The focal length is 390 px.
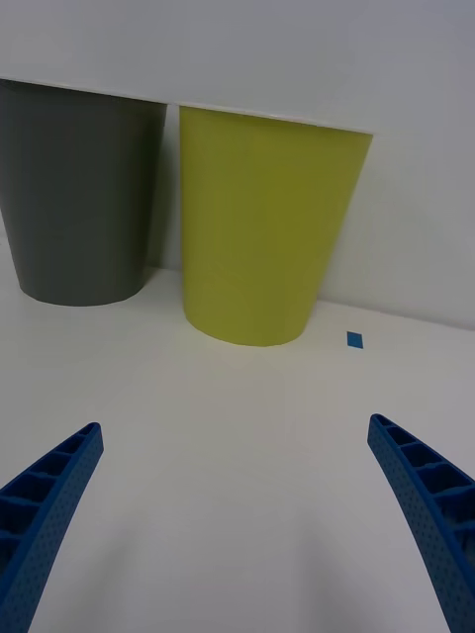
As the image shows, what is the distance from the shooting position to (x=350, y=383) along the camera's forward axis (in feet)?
1.303

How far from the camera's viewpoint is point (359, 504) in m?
0.268

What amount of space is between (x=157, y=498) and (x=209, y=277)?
0.736ft

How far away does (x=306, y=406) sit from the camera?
0.355 metres

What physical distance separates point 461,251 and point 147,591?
52.4 centimetres

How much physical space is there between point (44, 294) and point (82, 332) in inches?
3.33

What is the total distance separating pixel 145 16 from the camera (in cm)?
46.0

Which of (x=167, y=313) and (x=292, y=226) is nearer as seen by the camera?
(x=292, y=226)

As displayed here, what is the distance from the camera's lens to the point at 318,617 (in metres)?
0.202

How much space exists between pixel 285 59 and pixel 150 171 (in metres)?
0.206

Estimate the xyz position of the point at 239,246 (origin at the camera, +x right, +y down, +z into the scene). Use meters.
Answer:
(0.004, -0.068, 0.374)

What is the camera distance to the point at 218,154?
1.109 ft

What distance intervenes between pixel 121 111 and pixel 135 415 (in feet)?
0.919

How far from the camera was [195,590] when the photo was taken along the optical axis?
0.206 meters

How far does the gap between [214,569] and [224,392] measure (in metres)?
0.158

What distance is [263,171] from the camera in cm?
33.2

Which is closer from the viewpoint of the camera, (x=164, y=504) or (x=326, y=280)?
(x=164, y=504)

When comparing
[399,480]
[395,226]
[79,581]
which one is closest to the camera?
[399,480]

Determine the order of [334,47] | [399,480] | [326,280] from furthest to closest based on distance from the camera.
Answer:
[326,280]
[334,47]
[399,480]

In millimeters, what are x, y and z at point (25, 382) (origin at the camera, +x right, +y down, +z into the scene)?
(-181, 56, 330)

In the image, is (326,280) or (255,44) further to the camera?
(326,280)

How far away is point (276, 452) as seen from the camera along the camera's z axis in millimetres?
300

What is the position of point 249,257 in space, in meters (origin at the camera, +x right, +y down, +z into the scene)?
(0.013, -0.058, 0.378)
